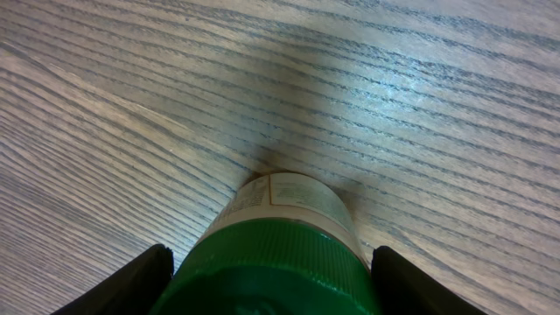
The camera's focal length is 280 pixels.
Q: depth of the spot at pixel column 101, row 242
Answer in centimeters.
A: That's 16.7 cm.
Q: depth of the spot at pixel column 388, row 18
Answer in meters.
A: I'd say 0.127 m.
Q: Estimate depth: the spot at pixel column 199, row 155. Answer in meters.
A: Depth: 0.150 m.
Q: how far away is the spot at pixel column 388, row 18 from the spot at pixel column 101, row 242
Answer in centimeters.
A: Estimated: 19.6 cm.
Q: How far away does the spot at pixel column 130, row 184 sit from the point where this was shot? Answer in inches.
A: It's 6.2 in away.
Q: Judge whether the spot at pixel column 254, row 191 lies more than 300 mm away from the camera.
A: nope
